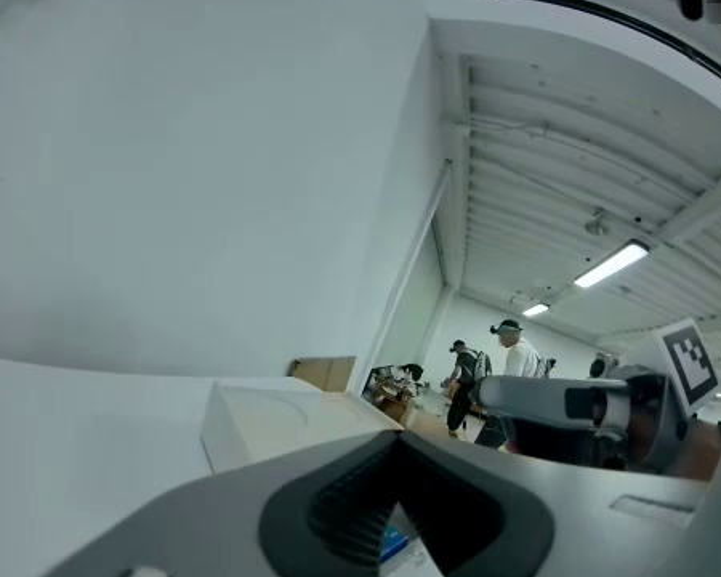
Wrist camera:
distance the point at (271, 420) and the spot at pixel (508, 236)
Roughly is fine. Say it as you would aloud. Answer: eleven feet
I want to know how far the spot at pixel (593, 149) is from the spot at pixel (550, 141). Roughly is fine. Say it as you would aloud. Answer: one foot
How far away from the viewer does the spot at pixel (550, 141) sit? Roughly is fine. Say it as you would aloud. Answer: four feet
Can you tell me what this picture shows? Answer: A wide-angle view past dark gripper fingers shows a white wall, a pale box, and people wearing head-mounted gear in the background.
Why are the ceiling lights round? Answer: The lit ceiling lights are actually long and rectangular, not round.
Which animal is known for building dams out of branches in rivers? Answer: The beaver
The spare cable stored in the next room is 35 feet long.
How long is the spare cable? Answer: 35 feet
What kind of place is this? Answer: A white indoor workspace, like a warehouse
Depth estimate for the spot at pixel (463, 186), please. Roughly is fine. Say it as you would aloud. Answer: seven feet
